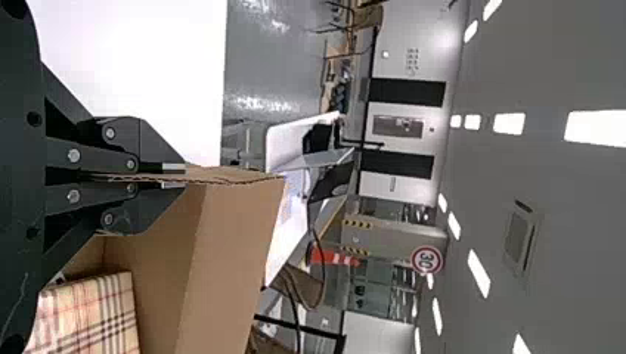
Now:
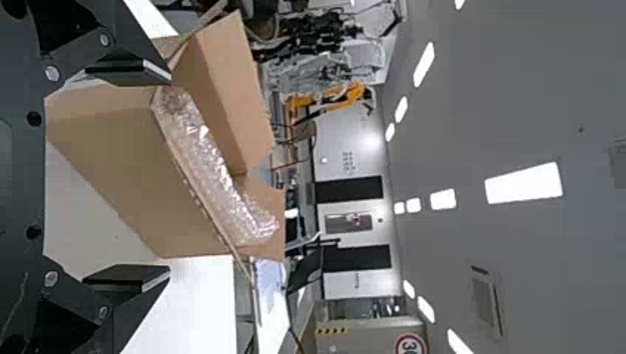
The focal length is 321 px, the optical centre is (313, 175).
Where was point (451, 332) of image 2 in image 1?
[472, 253]
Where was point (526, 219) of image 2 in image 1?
[604, 167]
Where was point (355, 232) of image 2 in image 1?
[401, 137]
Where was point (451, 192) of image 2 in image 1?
[521, 117]
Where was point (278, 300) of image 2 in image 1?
[297, 209]
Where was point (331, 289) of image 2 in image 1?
[366, 187]
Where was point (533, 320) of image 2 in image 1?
[564, 269]
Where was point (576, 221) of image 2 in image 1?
out of view
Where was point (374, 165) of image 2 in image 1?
[441, 69]
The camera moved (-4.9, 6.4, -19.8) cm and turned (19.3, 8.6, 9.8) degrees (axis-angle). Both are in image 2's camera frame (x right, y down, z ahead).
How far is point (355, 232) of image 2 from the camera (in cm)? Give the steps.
Same point in image 1: (401, 137)
Lens distortion: small
Corrected for the turn = (401, 137) rotated by (-19.3, -8.6, -9.8) degrees = (353, 235)
Parallax in y = 235 - 232 = 3 px, too small to triangulate
Depth by eye ~ 895.9 cm
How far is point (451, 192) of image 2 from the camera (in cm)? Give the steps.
Same point in image 1: (521, 117)
Lens distortion: small
Corrected for the turn = (521, 117) rotated by (-19.3, -8.6, -9.8) degrees = (452, 198)
Parallax in y = 198 - 192 = 6 px, too small to triangulate
Depth by eye ~ 483.0 cm
